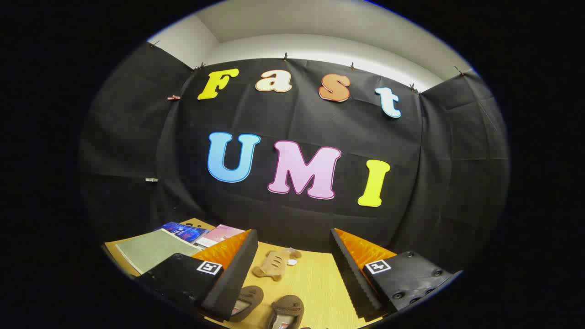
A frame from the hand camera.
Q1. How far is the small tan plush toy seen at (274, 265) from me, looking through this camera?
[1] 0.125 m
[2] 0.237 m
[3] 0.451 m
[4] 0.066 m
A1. 3

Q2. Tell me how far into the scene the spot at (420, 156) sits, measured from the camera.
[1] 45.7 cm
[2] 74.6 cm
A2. 2

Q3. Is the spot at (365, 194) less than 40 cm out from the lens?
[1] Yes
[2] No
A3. 2

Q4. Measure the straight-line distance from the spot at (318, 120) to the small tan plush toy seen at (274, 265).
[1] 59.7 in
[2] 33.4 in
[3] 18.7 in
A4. 2

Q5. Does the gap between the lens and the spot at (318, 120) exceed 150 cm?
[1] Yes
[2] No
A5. 2

